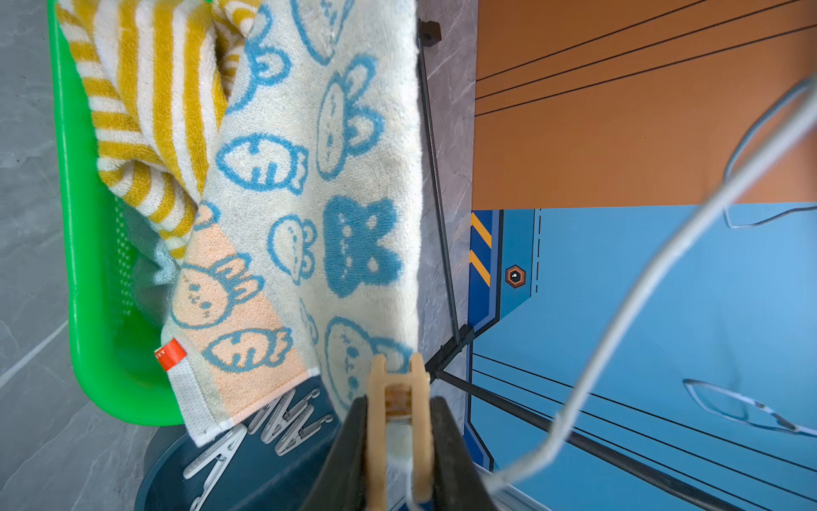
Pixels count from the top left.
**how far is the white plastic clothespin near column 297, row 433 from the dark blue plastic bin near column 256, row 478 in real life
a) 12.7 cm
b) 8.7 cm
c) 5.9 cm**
c) 5.9 cm

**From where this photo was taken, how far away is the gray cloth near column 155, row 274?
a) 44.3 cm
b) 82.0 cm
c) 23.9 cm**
c) 23.9 cm

